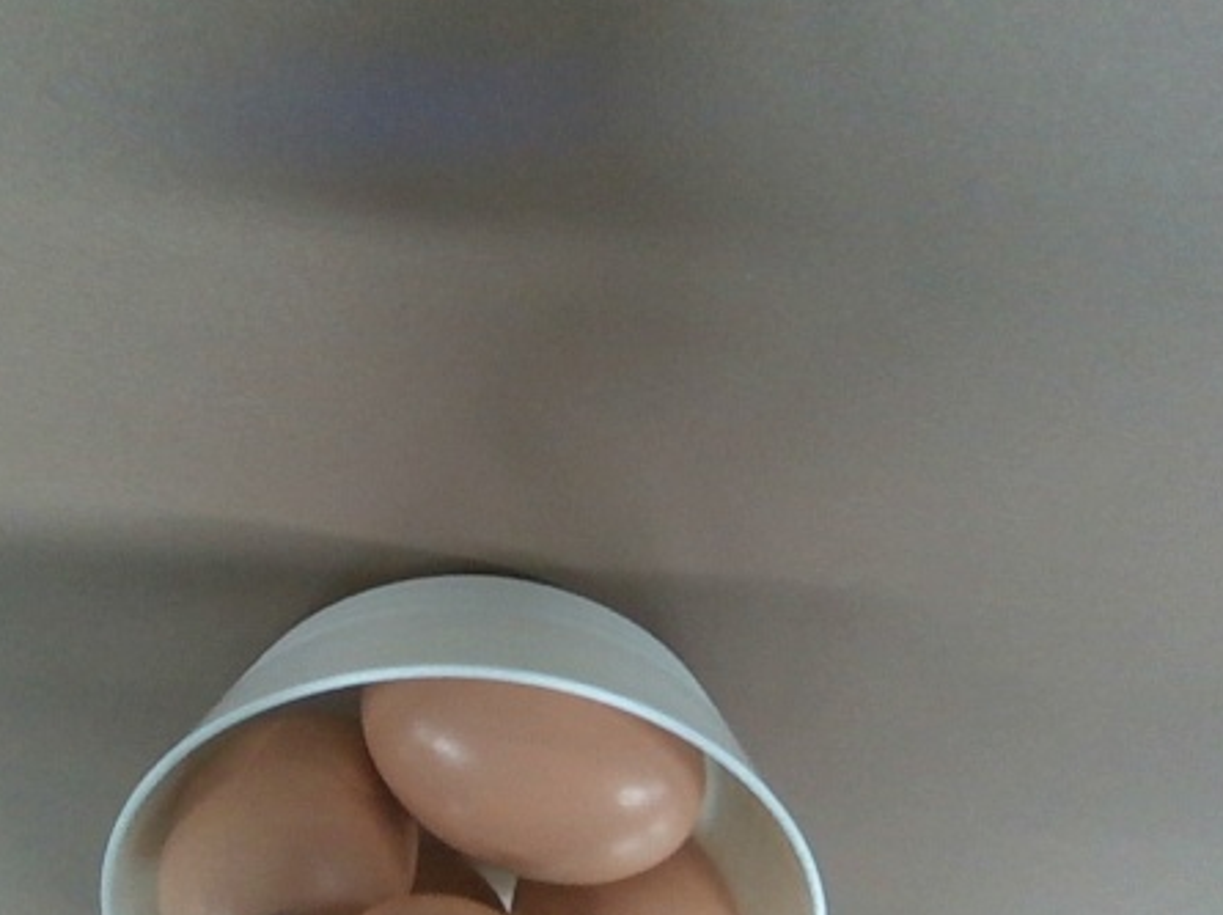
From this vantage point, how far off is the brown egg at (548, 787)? 15.9 cm.
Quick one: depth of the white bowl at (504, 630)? 16.1 cm.
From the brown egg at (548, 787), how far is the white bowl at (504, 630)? 2.4 cm.
